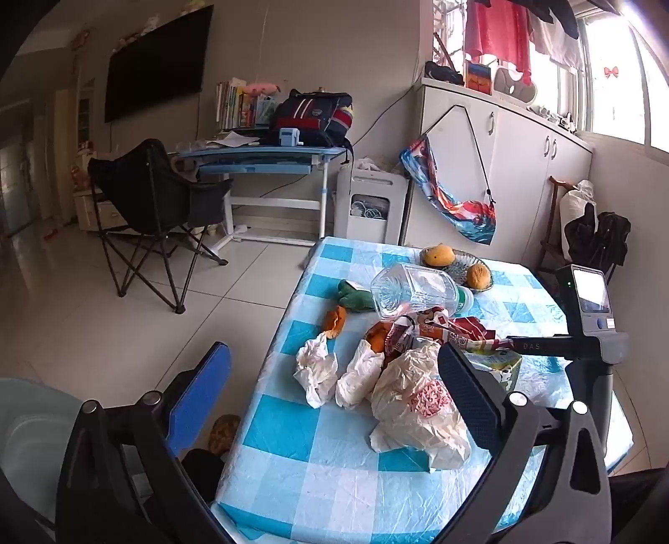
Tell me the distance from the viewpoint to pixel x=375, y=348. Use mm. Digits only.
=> 248
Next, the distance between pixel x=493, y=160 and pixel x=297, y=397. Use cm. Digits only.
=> 137
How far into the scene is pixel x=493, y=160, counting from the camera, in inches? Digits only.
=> 41
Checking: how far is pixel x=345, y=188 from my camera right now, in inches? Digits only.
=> 49
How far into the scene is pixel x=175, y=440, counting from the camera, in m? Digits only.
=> 0.05
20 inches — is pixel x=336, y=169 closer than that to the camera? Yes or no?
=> no
